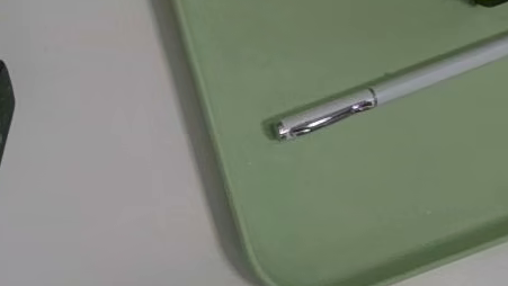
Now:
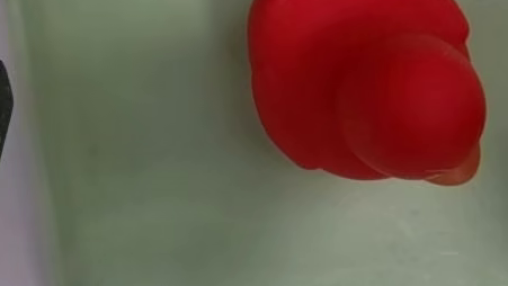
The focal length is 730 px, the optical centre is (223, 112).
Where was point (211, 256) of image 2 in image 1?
out of view
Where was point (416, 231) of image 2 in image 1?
out of view
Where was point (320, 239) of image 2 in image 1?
out of view
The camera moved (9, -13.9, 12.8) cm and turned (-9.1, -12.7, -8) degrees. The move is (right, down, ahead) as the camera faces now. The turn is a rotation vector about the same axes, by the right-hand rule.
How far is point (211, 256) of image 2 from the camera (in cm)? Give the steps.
In image 1: out of view, so can't triangulate
Depth ≈ 16.9 cm
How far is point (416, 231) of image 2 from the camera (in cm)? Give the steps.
In image 1: out of view, so can't triangulate
Depth ≈ 16.9 cm
